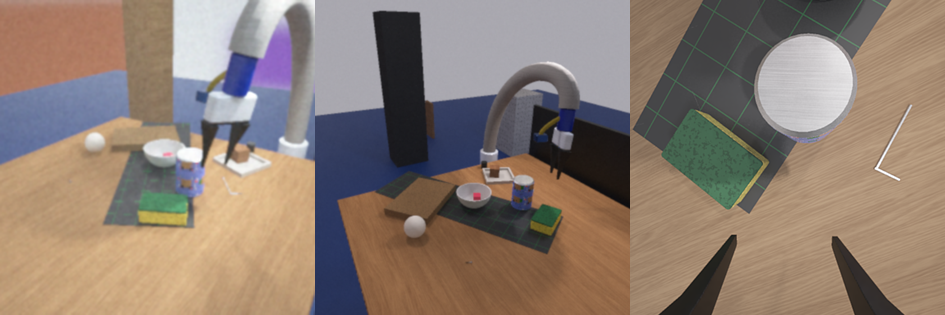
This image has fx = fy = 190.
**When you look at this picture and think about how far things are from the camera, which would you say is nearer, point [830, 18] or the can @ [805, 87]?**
The can @ [805, 87]

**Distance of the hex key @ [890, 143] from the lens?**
Approx. 23.4 cm

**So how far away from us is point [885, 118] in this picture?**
Approx. 23.7 cm

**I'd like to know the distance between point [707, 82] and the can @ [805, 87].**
Approx. 18.1 cm

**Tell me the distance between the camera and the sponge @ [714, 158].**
Approx. 22.3 cm

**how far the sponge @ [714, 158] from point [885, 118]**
Approx. 20.7 cm

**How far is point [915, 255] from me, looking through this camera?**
Approx. 23.8 cm

